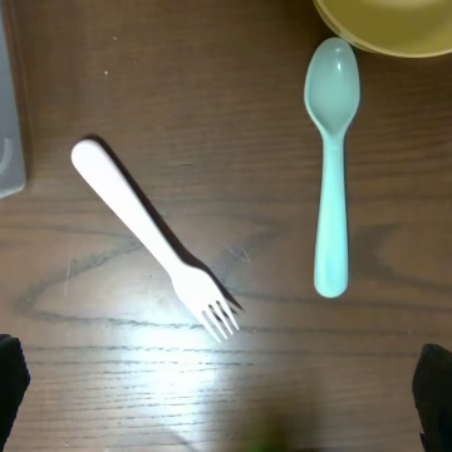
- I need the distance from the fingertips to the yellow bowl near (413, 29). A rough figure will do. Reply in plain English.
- 23 cm away.
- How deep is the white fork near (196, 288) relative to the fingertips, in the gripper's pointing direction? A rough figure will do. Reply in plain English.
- About 16 cm.
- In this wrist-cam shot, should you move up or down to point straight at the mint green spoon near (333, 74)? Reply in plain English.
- Up.
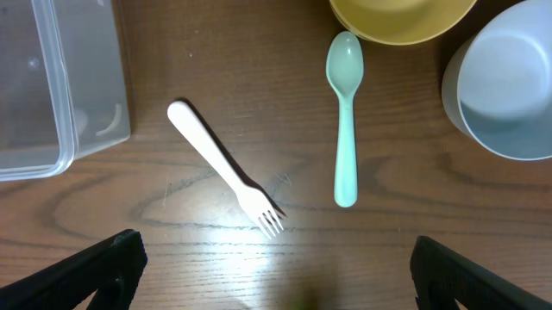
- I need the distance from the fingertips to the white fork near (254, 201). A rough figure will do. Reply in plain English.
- 18 cm away.
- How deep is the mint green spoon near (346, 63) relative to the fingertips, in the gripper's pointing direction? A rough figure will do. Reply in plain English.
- About 19 cm.
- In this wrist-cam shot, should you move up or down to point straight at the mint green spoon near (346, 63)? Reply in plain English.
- Up.
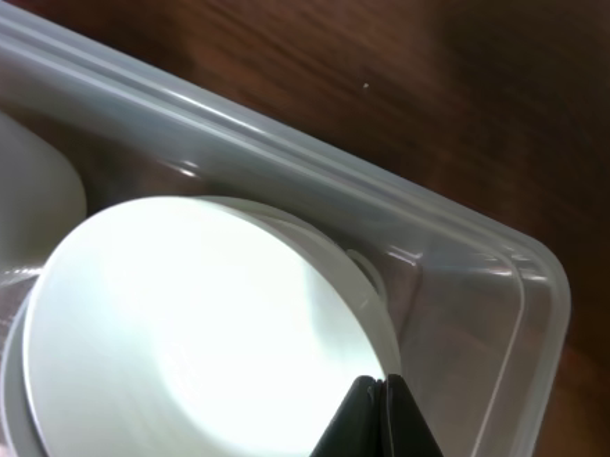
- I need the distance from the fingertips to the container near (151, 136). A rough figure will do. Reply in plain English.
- 15 cm away.
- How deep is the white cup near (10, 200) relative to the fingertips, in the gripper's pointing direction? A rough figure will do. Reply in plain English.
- About 4 cm.
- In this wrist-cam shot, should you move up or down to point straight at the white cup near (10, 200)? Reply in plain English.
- Up.
